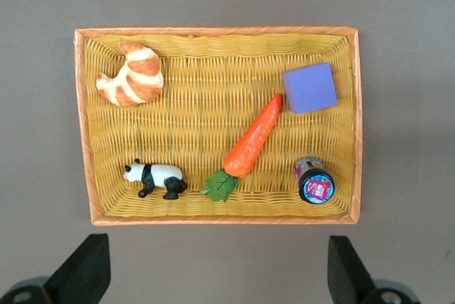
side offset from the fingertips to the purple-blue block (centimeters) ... right: 10.2
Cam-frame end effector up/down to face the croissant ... up
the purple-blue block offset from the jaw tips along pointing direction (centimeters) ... 35.9
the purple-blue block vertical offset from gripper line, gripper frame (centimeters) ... up: 7.3
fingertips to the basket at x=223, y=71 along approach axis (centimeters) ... 42.3
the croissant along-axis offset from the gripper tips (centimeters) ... 37.3
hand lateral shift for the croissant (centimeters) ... left: 13.9
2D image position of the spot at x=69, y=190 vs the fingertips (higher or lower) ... higher
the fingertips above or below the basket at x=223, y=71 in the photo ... below
